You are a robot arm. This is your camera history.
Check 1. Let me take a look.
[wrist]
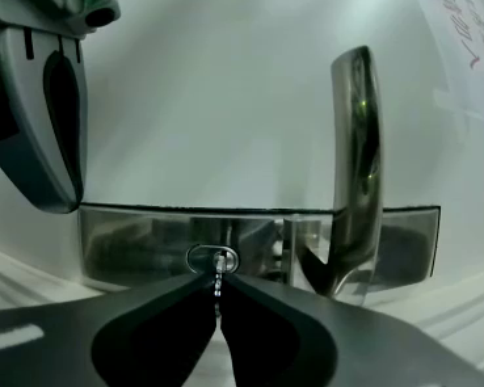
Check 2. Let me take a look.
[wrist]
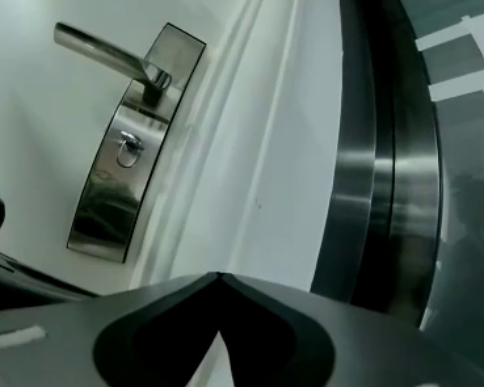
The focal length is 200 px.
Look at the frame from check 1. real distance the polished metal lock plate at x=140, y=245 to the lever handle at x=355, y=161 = 15.9 centimeters.
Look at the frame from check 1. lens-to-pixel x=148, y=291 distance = 8.1 centimeters.
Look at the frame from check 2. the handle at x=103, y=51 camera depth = 13.3 centimeters.
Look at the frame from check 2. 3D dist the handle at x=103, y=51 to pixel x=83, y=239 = 19.6 centimeters.
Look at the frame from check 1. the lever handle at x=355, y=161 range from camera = 8.6 centimeters.
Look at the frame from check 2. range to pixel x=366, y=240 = 34.6 centimeters.
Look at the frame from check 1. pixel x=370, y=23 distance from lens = 14.1 centimeters.
